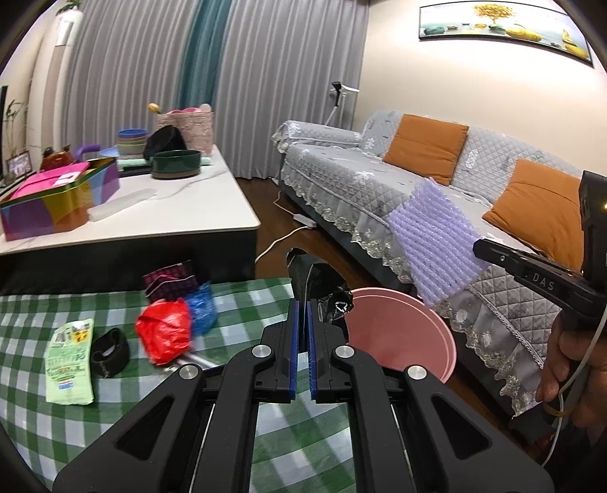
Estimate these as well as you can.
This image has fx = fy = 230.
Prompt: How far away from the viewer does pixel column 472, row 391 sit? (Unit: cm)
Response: ~47.0 centimeters

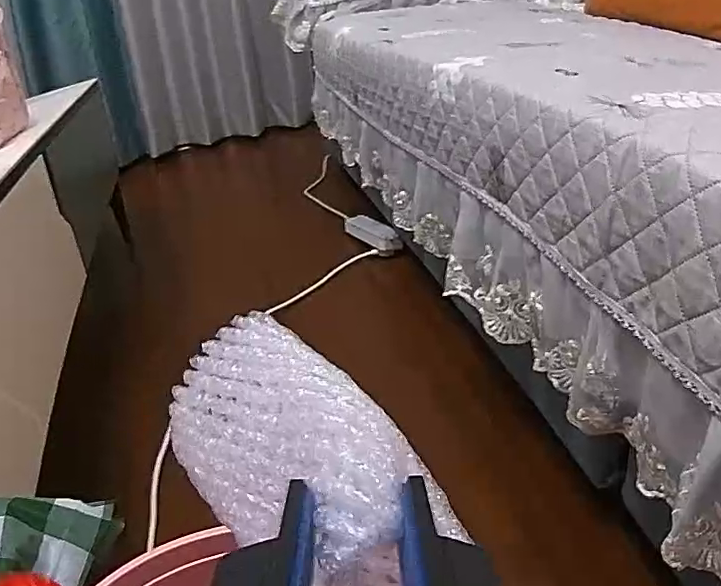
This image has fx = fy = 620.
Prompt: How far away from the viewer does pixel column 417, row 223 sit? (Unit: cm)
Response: ~89.8 centimeters

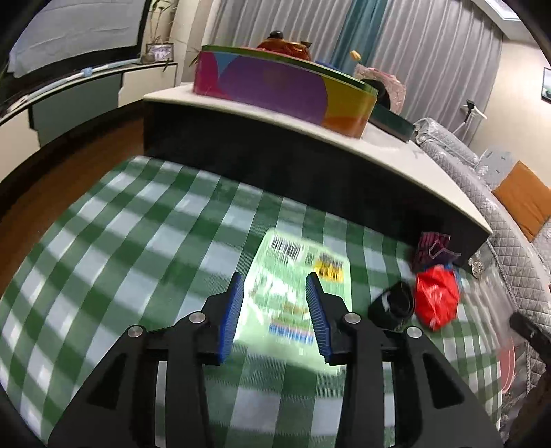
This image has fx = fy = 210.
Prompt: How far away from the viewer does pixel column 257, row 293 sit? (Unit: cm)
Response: ~17.1 centimeters

